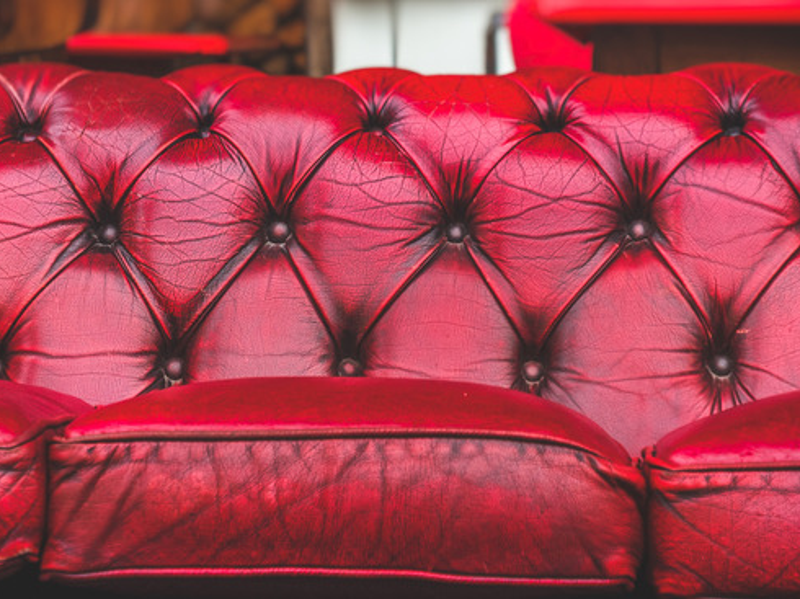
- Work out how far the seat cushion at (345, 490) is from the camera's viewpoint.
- Roughly 96.1 cm from the viewpoint.
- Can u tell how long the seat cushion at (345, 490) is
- 57.0 cm.
